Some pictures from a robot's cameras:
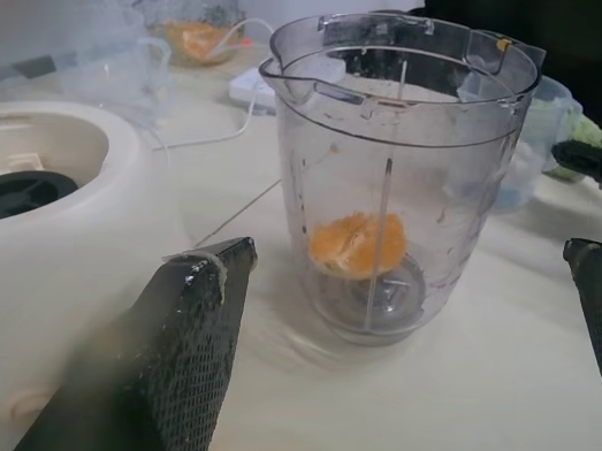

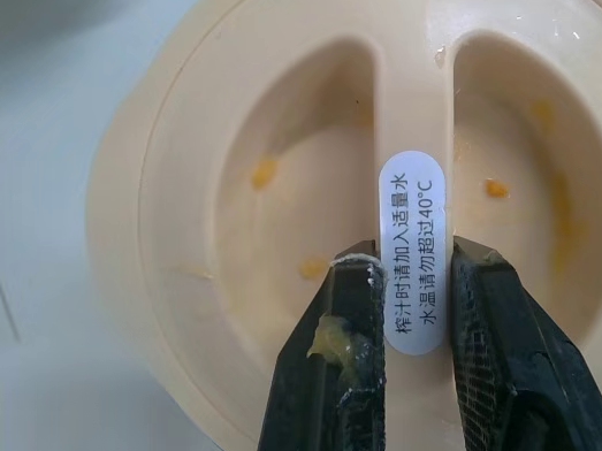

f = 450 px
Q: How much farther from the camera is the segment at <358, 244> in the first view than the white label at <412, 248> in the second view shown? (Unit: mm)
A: 129 mm.
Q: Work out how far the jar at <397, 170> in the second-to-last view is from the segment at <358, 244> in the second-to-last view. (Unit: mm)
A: ~50 mm.
